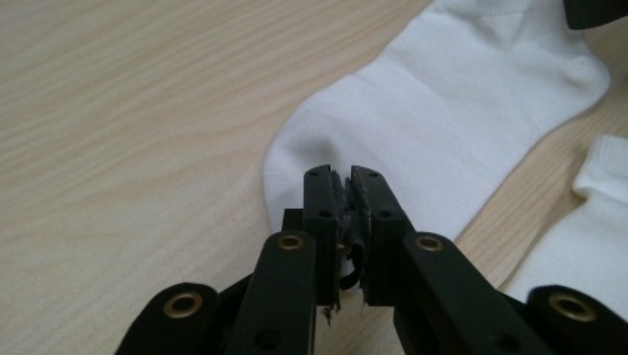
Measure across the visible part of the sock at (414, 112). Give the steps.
Real size: about 8.6 cm
Edge pixels: (374, 60), (483, 202)
Size in pixels = sqrt((483 - 374)^2 + (202 - 60)^2) = 179 px
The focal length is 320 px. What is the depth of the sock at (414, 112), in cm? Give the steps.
Distance = focal length * real size / size in pixels = 320 * 8.6 / 179 = 15.4 cm
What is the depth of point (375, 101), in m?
0.14
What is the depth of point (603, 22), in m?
0.14
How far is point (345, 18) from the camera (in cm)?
18.3
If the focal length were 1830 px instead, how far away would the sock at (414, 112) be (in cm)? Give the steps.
Distance = focal length * real size / size in pixels = 1830 * 8.6 / 179 = 87.9 cm
